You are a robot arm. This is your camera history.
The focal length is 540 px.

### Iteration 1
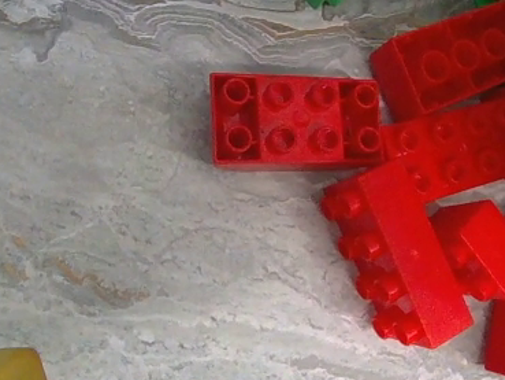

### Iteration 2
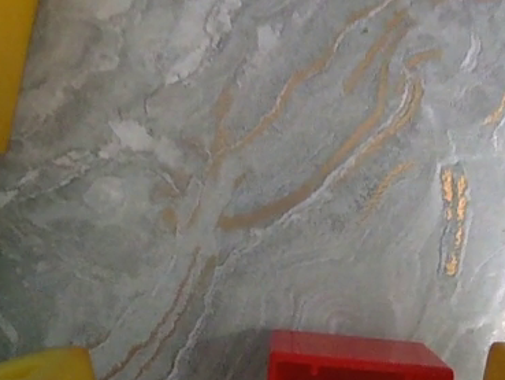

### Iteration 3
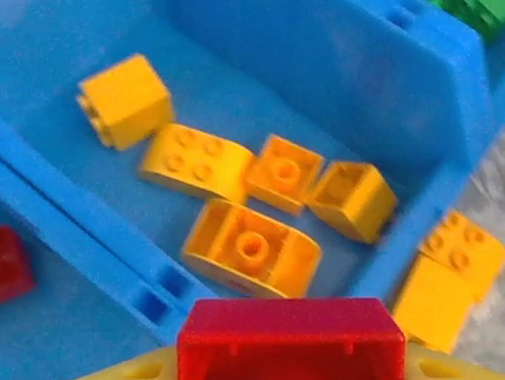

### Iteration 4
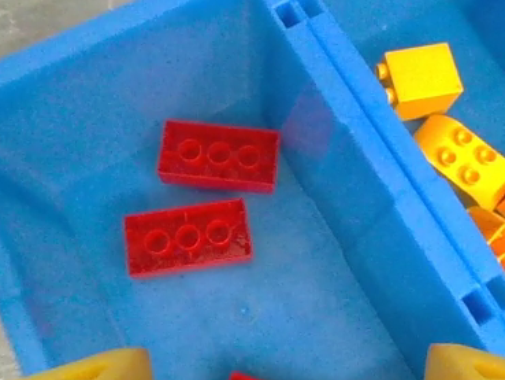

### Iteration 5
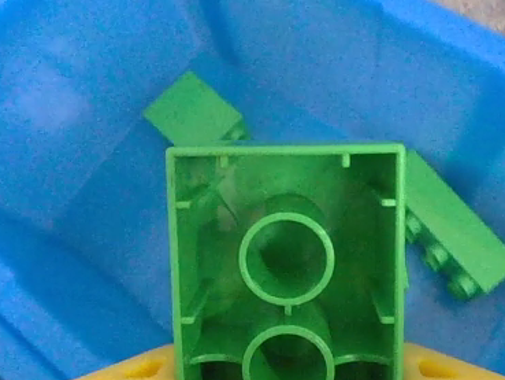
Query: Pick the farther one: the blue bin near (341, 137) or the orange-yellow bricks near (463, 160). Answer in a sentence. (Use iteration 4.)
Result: My answer is the orange-yellow bricks.
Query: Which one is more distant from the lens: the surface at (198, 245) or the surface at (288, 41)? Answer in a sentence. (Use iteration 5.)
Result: The farther one is the surface at (288, 41).
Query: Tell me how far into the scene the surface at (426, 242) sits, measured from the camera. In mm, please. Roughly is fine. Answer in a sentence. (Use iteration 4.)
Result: It's 194 millimeters away.
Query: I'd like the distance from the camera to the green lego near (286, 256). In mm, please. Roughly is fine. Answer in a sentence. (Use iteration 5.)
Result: That's 86 millimeters.
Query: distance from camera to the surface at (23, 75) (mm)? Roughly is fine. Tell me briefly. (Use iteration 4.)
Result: Looks like 212 millimeters.
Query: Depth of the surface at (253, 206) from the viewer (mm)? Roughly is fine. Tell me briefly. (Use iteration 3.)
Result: Maybe 306 millimeters.
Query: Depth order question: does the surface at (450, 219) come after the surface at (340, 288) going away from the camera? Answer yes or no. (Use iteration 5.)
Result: Yes.
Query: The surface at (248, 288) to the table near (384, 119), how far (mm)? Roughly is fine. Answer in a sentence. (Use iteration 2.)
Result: It's about 47 millimeters.
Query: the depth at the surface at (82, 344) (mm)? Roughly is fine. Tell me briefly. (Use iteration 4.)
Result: Estimated at 226 millimeters.
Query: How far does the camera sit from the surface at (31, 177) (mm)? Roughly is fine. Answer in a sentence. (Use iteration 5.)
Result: I'd estimate 238 millimeters.
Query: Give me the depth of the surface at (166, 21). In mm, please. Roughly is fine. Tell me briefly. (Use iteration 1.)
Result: Close to 201 millimeters.
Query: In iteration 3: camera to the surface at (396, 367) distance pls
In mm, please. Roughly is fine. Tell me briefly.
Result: Somewhere near 74 millimeters.
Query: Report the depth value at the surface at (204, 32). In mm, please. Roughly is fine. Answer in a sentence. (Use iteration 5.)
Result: The surface at (204, 32) sits about 266 millimeters away.
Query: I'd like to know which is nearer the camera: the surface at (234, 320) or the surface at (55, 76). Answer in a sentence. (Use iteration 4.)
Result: The surface at (55, 76) is the nearer one.
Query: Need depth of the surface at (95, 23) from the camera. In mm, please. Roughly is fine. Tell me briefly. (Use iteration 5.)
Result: Approximately 219 millimeters.
